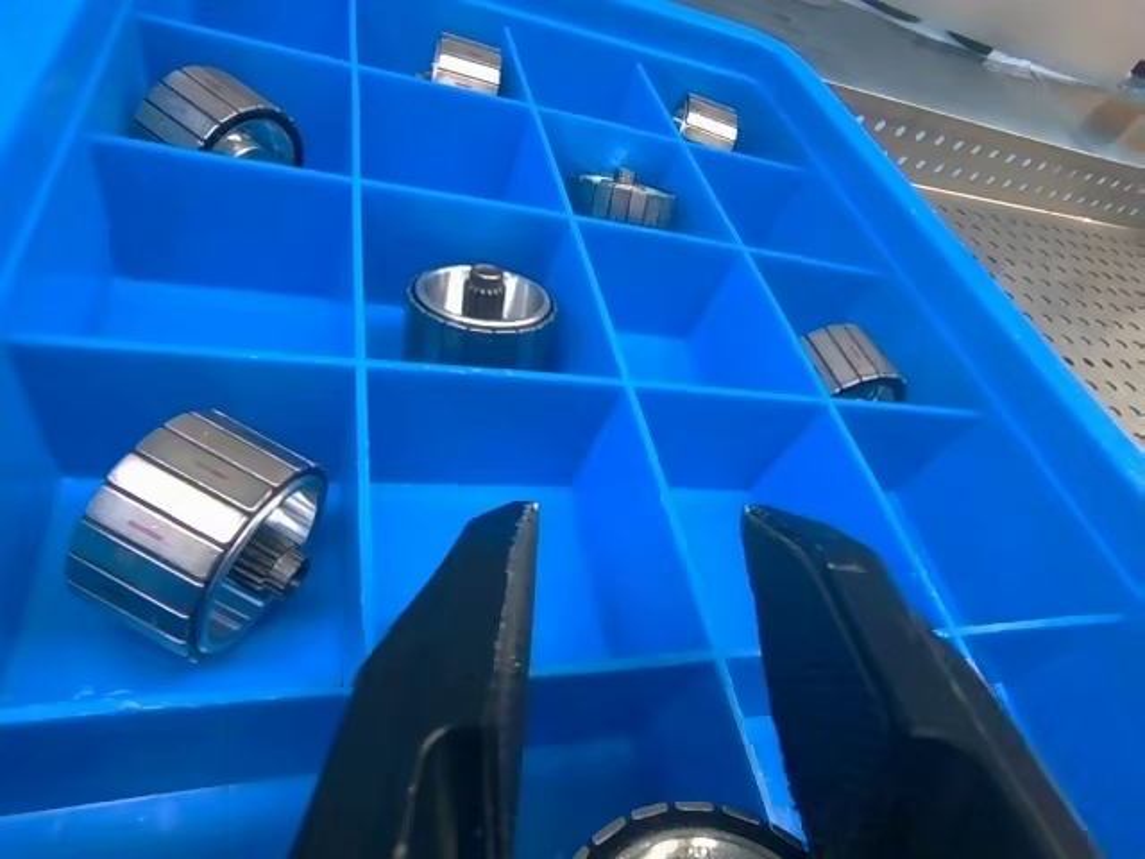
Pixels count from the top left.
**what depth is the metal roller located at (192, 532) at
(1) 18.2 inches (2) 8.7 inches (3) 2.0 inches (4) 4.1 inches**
4

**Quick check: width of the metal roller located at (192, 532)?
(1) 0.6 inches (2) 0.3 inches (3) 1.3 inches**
3

